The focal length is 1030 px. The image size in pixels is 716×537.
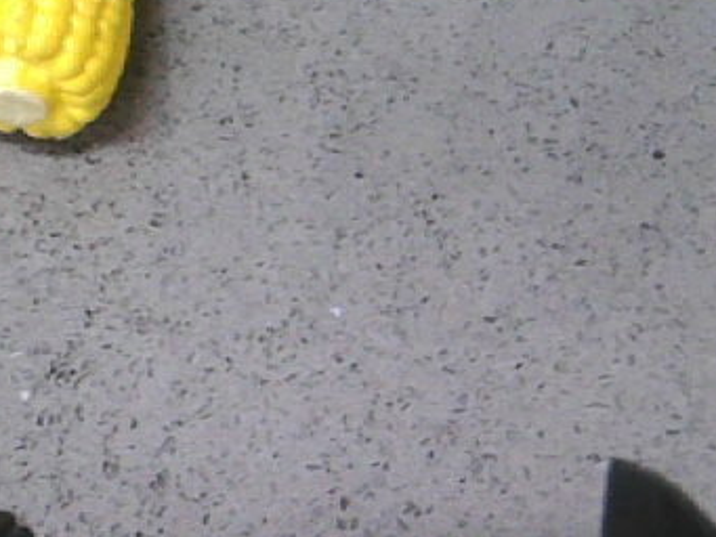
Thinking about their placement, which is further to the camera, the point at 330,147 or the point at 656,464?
the point at 330,147

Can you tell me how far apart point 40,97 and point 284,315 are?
7.8 cm

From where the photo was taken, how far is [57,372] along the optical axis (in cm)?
23.8

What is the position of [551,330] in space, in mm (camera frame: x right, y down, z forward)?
(47, 15, 257)

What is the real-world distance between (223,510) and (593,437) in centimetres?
8.8

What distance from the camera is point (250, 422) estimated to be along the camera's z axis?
9.33 inches

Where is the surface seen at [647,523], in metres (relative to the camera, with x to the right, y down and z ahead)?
(0.029, 0.026, 0.105)

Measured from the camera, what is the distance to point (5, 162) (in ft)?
0.872

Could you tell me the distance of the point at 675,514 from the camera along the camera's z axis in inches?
4.19

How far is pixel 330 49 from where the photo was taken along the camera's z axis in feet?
0.971

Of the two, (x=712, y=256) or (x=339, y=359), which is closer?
(x=339, y=359)

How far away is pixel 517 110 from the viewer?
291 millimetres

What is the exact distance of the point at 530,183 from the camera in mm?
279

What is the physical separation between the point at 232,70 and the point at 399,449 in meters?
0.119

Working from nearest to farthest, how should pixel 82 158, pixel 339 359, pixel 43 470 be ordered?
pixel 43 470, pixel 339 359, pixel 82 158

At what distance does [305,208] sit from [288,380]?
1.93 inches

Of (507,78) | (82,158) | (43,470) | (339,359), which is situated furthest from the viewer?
(507,78)

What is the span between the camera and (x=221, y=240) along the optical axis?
261mm

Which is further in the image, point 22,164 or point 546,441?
point 22,164

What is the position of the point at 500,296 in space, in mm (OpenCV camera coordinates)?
(36, 7, 260)

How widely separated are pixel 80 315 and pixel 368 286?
71mm

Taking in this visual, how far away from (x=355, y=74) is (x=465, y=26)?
0.038 metres

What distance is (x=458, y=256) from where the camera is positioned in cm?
26.5
